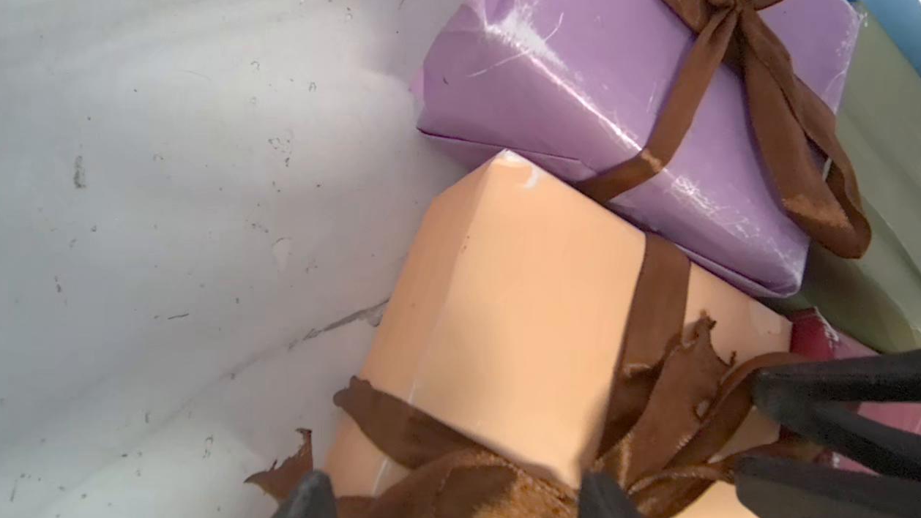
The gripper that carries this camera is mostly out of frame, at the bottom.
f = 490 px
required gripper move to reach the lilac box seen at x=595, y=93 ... 37 millimetres right, 54 millimetres up, 80 millimetres forward
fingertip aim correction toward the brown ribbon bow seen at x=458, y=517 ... 2 millimetres left, 19 millimetres down
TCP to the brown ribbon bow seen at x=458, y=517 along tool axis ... 9 millimetres
